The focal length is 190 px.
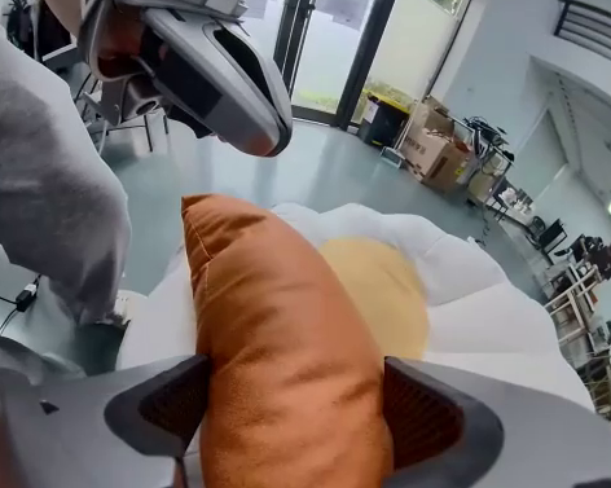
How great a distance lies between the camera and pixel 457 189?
233.5 centimetres

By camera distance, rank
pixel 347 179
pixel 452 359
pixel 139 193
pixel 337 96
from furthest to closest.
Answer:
pixel 337 96, pixel 347 179, pixel 139 193, pixel 452 359

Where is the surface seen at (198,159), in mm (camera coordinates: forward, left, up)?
(1082, 655, 538)

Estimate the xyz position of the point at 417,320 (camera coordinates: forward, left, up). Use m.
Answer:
(0.409, -0.268, -0.175)

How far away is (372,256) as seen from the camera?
19.37 inches

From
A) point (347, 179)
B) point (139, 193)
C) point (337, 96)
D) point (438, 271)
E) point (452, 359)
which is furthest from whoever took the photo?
point (337, 96)

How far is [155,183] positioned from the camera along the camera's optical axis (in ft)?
2.817

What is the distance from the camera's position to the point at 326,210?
104.1 cm

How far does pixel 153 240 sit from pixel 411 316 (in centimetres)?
90.1

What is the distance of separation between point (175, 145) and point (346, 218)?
1322 mm

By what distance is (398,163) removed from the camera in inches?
78.25

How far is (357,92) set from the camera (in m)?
1.954

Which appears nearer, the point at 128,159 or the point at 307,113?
the point at 128,159

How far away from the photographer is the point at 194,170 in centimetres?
100.3

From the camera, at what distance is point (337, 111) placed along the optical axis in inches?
84.84

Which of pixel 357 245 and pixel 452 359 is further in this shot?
pixel 357 245

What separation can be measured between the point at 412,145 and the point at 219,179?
6.640 feet

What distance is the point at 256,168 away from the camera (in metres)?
1.150

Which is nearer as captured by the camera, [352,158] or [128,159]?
[128,159]

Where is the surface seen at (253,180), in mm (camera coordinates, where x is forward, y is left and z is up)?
(1056, 290, 360)

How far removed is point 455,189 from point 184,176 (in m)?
2.998

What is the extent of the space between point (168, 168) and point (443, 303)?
4.580ft

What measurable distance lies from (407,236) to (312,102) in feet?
7.233
